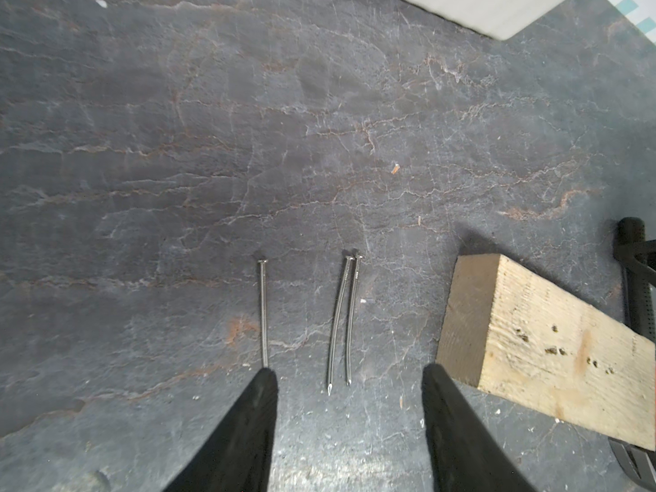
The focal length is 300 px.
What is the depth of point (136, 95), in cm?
15.6
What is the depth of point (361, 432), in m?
0.18
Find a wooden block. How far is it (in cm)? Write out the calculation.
Location: (531, 345)
Opposite edges: (535, 409), (576, 297)
Size in pixels = sqrt((576 - 535)^2 + (409 - 297)^2) = 119 px
Actual size ≈ 8.3 cm
Depth = focal length * actual size / size in pixels = 300 * 8.3 / 119 = 20.9 cm
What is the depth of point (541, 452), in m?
0.24
